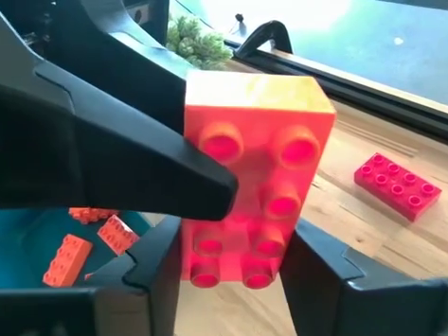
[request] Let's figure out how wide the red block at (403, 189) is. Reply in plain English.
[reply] I'd put it at 36 millimeters.
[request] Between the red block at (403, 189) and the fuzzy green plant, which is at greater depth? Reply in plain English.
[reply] Farther: the fuzzy green plant
